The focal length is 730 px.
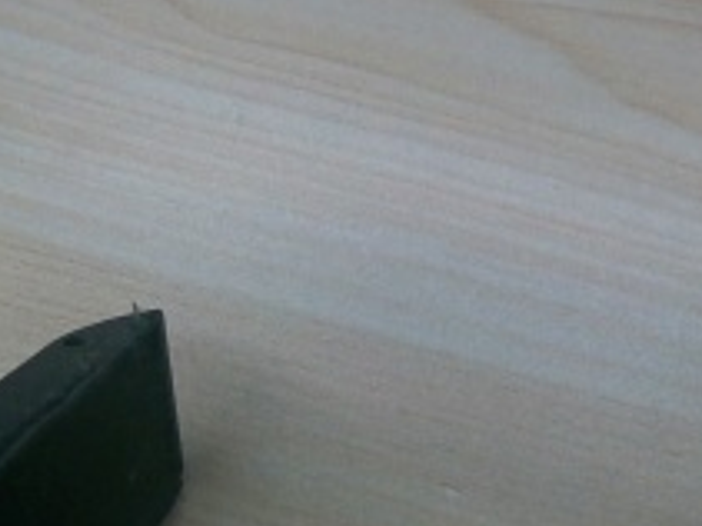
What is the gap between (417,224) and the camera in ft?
0.378

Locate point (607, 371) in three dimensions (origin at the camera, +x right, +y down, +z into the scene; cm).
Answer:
(3.7, 1.5, 9.9)

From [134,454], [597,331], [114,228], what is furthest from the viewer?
[114,228]

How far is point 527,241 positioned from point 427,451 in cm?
3.6

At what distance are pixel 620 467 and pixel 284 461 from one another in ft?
0.149

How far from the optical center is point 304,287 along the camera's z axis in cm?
11.2

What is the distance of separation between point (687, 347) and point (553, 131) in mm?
43

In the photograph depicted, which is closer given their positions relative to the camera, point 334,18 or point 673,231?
point 673,231

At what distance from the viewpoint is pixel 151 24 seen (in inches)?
5.67

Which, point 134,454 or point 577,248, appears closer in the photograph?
point 134,454

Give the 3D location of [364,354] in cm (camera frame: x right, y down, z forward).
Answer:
(0.2, 1.3, 10.6)

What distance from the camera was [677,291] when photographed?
10.3 centimetres

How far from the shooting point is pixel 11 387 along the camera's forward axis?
0.067m

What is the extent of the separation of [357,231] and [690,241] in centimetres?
5.2

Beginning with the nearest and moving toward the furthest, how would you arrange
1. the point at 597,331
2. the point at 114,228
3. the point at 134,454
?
the point at 134,454 < the point at 597,331 < the point at 114,228

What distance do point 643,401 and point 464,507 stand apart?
0.029 metres

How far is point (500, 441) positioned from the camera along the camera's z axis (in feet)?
0.316

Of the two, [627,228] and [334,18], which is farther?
[334,18]

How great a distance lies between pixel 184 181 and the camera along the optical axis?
125 millimetres

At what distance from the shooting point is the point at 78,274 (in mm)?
118

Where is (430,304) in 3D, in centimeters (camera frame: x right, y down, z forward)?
(1.2, 0.6, 10.8)

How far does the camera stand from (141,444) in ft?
0.248

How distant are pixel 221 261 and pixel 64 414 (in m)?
0.054
